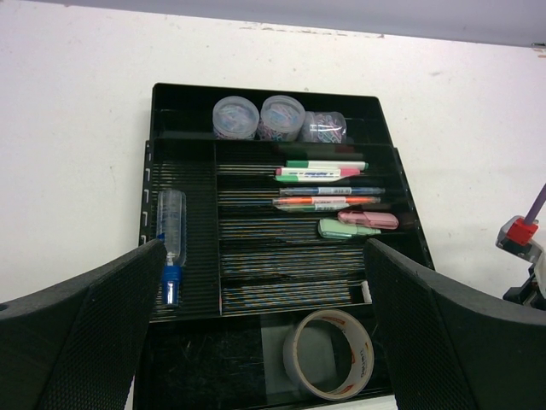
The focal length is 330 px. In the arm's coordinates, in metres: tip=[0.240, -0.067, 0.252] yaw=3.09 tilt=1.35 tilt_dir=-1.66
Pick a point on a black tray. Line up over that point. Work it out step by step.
Black tray: pixel (260, 265)
Spot straight below the gripper: (227, 337)
Error right in the image ≈ 0.033 m
Error up in the image ≈ 0.082 m
Image right, in the arm's axes = (cos(yaw), sin(yaw)) = (cos(3.09), sin(3.09)) = (-0.999, 0.052)
Image up, in the arm's axes = (-sin(yaw), cos(yaw)) = (-0.052, -0.999)
Move = error right * image right + error up * image up = 0.033 * (-0.999, 0.052) + 0.082 * (-0.052, -0.999) = (-0.037, -0.080) m
Goal = tip + move = (0.240, -0.067) + (-0.037, -0.080) = (0.203, -0.147) m
Distance to move = sqrt((-0.037)^2 + (-0.080)^2) = 0.088 m
Already lined up (within 0.02 m)? 0.088 >= 0.02, so no
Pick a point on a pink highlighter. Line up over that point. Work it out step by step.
Pink highlighter: pixel (370, 219)
Spot straight below the gripper: (227, 337)
Error right in the image ≈ 0.173 m
Error up in the image ≈ 0.144 m
Image right, in the arm's axes = (cos(yaw), sin(yaw)) = (cos(3.09), sin(3.09)) = (-0.999, 0.052)
Image up, in the arm's axes = (-sin(yaw), cos(yaw)) = (-0.052, -0.999)
Move = error right * image right + error up * image up = 0.173 * (-0.999, 0.052) + 0.144 * (-0.052, -0.999) = (-0.180, -0.135) m
Goal = tip + move = (0.240, -0.067) + (-0.180, -0.135) = (0.060, -0.202) m
Distance to move = sqrt((-0.180)^2 + (-0.135)^2) = 0.225 m
Already lined up (within 0.02 m)? 0.225 >= 0.02, so no
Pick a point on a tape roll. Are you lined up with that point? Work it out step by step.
Tape roll: pixel (357, 336)
Spot straight below the gripper: (227, 337)
Error right in the image ≈ 0.136 m
Error up in the image ≈ 0.000 m
Image right, in the arm's axes = (cos(yaw), sin(yaw)) = (cos(3.09), sin(3.09)) = (-0.999, 0.052)
Image up, in the arm's axes = (-sin(yaw), cos(yaw)) = (-0.052, -0.999)
Move = error right * image right + error up * image up = 0.136 * (-0.999, 0.052) + 0.000 * (-0.052, -0.999) = (-0.136, 0.007) m
Goal = tip + move = (0.240, -0.067) + (-0.136, 0.007) = (0.104, -0.060) m
Distance to move = sqrt((-0.136)^2 + 0.007^2) = 0.136 m
Lined up (within 0.02 m)? 0.136 >= 0.02, so no
